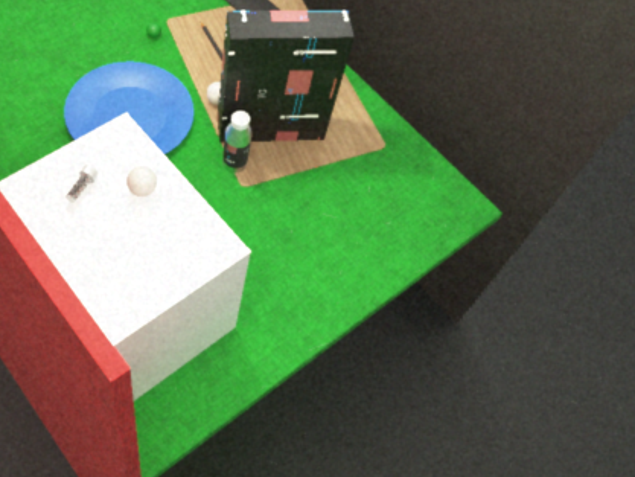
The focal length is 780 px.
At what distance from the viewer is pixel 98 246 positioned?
3.283 feet

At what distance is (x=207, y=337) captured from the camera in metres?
1.191

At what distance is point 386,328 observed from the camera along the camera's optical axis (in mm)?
2278

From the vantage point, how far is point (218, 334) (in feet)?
3.998

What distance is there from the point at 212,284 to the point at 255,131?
46.6 centimetres

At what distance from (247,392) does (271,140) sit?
0.486 m

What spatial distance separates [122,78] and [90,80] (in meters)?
0.061

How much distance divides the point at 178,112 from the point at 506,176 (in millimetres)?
800

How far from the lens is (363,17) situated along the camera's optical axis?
1908 millimetres

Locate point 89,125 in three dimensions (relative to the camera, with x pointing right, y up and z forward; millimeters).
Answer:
(-419, 207, 1390)

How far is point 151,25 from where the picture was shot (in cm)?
150.7

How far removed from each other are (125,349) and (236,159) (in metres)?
0.486

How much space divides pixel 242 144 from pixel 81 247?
415 mm

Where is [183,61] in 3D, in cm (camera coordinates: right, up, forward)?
(-26.6, 35.1, 151.3)

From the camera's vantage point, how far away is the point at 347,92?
1539 millimetres

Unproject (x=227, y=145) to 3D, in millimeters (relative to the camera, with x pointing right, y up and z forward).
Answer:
(-157, 162, 1340)

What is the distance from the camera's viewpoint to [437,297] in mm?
2329

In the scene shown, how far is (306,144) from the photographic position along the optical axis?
1459 mm
